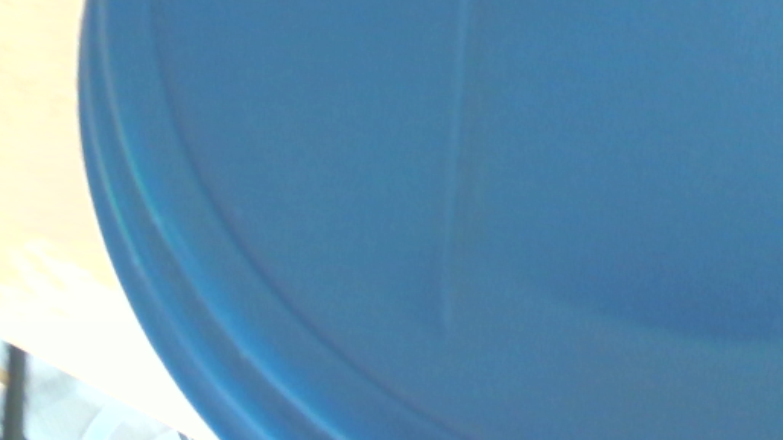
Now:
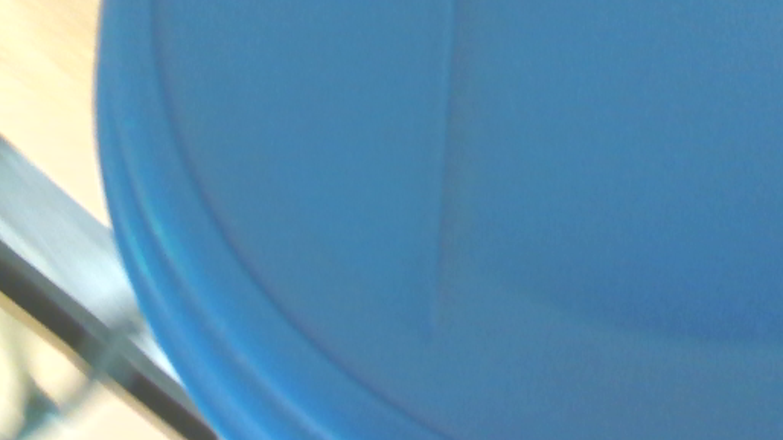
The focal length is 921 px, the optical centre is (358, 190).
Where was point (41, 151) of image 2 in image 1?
out of view
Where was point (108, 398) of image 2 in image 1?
out of view
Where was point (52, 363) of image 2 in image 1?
out of view
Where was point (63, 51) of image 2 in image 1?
out of view
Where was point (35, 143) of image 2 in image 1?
out of view
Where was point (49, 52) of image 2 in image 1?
out of view
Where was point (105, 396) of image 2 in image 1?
out of view
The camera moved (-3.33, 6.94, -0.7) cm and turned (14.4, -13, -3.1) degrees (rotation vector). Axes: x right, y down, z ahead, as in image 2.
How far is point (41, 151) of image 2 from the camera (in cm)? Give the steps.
In image 1: out of view, so can't triangulate
Estimated depth ≈ 37.1 cm
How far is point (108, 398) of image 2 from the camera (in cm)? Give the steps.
In image 1: out of view, so can't triangulate
Estimated depth ≈ 54.9 cm
